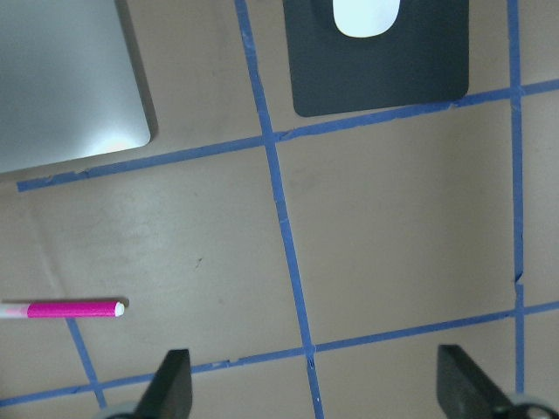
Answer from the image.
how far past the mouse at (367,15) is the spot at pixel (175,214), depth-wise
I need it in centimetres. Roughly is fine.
about 6 centimetres
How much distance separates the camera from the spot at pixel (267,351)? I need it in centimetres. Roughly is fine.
about 46 centimetres
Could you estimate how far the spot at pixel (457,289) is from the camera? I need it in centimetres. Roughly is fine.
about 44 centimetres
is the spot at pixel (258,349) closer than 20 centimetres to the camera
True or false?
false
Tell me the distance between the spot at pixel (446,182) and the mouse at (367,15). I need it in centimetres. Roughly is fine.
about 18 centimetres
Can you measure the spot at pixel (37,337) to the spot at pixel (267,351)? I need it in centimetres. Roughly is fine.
about 25 centimetres
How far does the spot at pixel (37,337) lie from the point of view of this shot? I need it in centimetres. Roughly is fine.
about 44 centimetres
